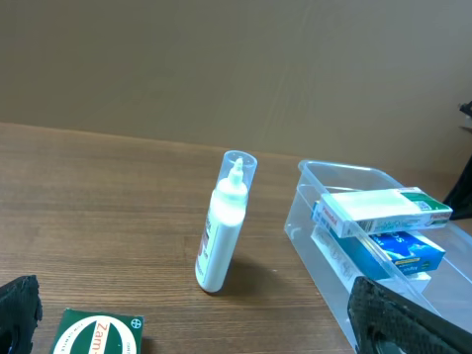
<question>If a caption for this image read 'the green pack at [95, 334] is on the right, the white bottle at [230, 196] is on the left', would the caption contain an error?</question>
<answer>Yes.</answer>
<question>Would the blue box at [415, 253] be left of centre in a horizontally flipped copy of this image?</question>
<answer>Yes.</answer>
<question>If a cursor that belongs on the white bottle at [230, 196] sat on the green pack instead, which way would it be off, right or left?</question>
<answer>Left.</answer>
